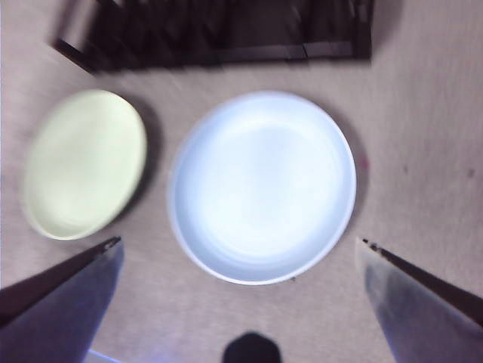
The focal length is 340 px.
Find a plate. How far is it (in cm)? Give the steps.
Location: (262, 188)
Edges: (175, 232), (348, 145)
Span in the image = √((348 - 175)² + (232 - 145)²) = 194 px
Physical span ≈ 20.3 cm
Distance = focal length × physical span / span in the image = 340 × 20.3 / 194 = 35.6 cm
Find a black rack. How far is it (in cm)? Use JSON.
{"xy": [128, 34], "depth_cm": 43.9}
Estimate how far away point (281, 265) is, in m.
0.339
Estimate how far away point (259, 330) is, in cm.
33.3
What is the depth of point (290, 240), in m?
0.344
